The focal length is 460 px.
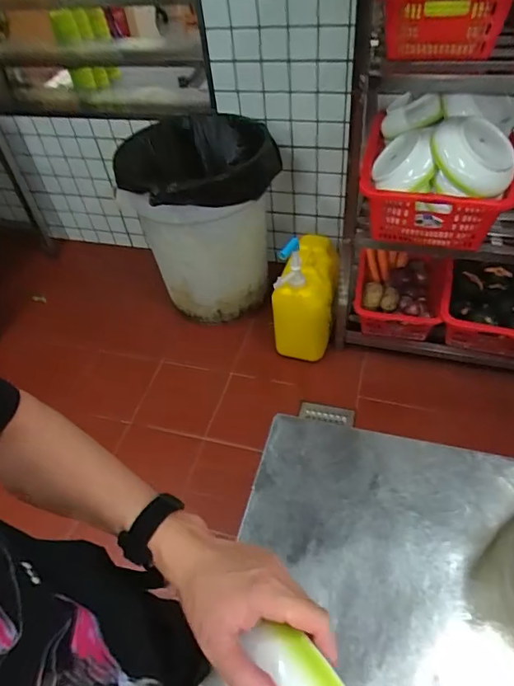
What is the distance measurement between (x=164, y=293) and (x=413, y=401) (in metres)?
1.071

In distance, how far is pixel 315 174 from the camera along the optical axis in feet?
5.515

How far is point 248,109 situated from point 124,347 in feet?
3.304

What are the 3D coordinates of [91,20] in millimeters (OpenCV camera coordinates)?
(-645, -1260, 1796)

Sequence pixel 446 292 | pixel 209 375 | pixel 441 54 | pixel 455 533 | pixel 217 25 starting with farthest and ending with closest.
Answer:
pixel 209 375, pixel 446 292, pixel 217 25, pixel 441 54, pixel 455 533

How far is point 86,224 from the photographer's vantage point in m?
2.175

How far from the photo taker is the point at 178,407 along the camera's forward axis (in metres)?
1.677

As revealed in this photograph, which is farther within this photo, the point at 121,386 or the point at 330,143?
the point at 121,386

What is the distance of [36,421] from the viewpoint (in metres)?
0.409

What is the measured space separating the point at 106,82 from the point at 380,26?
122.9cm

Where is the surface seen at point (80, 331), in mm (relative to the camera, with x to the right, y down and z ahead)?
(-764, -48, 1988)

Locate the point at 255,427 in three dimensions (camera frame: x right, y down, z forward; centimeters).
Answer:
(-0.4, 29.7, 161.7)

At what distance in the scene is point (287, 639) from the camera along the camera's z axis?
1.158 ft

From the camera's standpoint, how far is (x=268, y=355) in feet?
5.704

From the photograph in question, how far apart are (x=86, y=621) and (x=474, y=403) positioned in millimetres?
1542

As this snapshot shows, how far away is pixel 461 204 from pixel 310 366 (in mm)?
757

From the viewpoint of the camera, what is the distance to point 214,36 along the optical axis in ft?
4.417

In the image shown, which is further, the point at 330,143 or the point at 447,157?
the point at 330,143

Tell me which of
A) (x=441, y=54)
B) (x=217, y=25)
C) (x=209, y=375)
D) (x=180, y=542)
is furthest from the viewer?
(x=209, y=375)

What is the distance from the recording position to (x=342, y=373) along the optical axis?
1657mm

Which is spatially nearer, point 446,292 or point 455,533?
point 455,533

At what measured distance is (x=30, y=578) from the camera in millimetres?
318

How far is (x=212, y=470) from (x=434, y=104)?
4.276 feet
